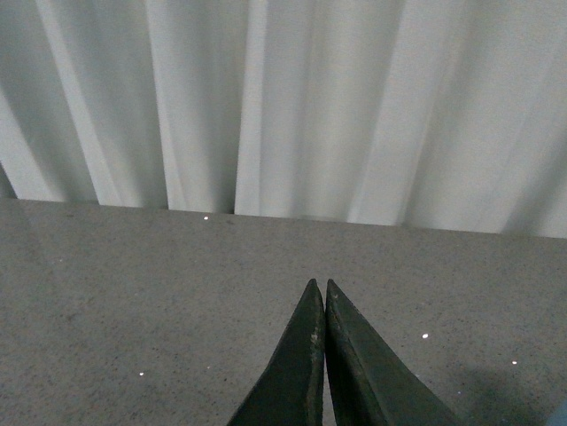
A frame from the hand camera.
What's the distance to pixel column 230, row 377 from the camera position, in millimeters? 374 millimeters
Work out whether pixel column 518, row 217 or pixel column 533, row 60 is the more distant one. pixel column 518, row 217
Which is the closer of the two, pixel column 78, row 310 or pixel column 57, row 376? pixel column 57, row 376
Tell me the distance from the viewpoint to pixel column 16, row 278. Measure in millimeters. 492 millimeters
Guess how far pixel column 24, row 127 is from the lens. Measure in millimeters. 564 millimeters
